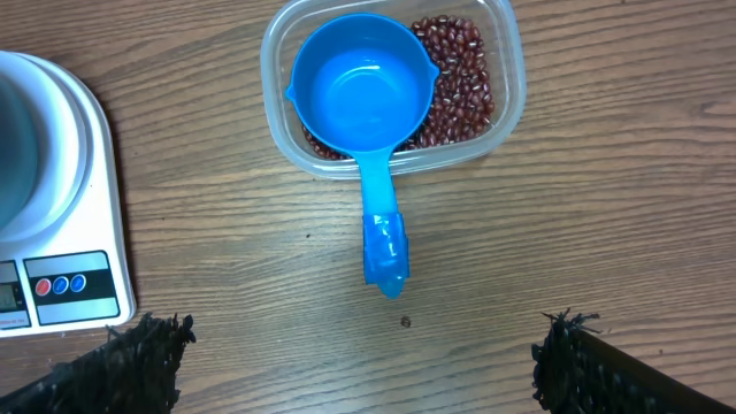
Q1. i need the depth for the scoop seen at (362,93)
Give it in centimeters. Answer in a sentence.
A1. It's about 26.8 centimetres away.

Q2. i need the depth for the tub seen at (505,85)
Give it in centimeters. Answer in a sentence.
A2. It's about 23.7 centimetres away.

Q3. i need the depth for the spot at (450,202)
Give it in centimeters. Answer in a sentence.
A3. It's about 29.9 centimetres away.

